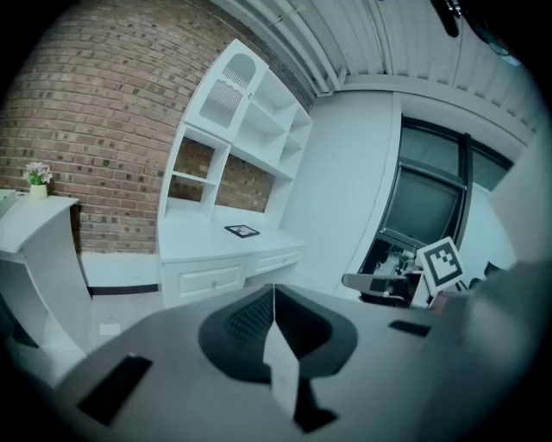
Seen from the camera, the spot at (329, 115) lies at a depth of 126 centimetres.
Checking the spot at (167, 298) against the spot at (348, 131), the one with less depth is the spot at (167, 298).
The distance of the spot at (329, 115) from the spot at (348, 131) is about 36 centimetres.
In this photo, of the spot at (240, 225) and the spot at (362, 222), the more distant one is the spot at (362, 222).
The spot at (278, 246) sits 80 centimetres from the camera.
